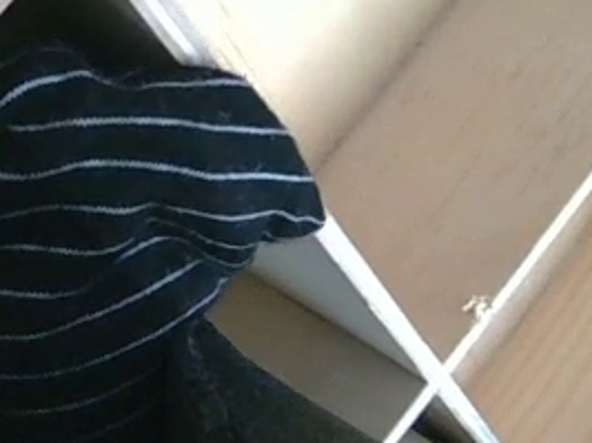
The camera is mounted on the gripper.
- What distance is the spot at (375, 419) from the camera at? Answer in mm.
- 166 mm
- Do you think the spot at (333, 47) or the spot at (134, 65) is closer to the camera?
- the spot at (134, 65)
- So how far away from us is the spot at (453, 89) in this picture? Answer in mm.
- 194 mm
